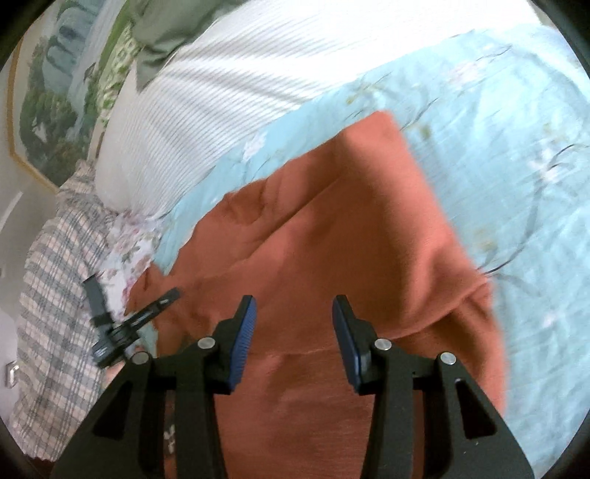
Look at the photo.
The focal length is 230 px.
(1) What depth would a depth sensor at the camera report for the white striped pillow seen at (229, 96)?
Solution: Approximately 37.1 cm
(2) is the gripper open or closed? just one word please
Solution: open
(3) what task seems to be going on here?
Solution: it looks like a gripper is about to pick up or fold the rust-coloured cloth.
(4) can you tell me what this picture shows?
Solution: a black gripper with two dark blue-tipped fingers is over a rumpled rust-coloured cloth on a light blue floral bed cover, with a white striped pillow behind it.
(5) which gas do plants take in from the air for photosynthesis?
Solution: carbon dioxide
